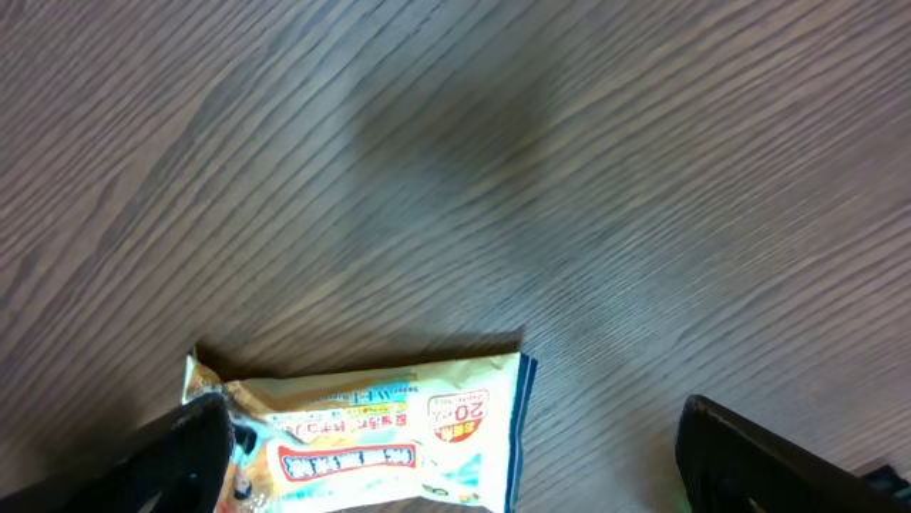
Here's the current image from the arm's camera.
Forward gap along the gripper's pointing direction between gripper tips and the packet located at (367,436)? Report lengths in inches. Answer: Approx. 5.8 inches.
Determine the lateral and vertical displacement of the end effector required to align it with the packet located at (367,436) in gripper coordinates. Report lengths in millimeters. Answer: Move 54 millimeters to the left and 156 millimeters down.
